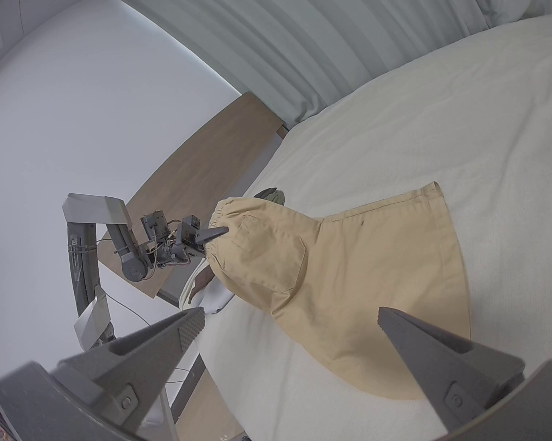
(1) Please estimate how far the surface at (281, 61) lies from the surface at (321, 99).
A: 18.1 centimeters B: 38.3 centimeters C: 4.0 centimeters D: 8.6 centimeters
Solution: B
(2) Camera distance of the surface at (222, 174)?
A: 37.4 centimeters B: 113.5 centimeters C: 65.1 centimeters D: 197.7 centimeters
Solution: B
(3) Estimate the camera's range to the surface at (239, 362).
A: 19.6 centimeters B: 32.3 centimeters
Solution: B
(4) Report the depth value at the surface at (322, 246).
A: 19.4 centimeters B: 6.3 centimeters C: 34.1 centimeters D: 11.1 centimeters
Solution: C
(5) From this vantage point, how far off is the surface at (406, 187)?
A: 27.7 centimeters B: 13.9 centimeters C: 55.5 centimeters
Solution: A
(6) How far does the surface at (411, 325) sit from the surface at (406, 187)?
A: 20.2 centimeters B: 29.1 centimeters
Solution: B
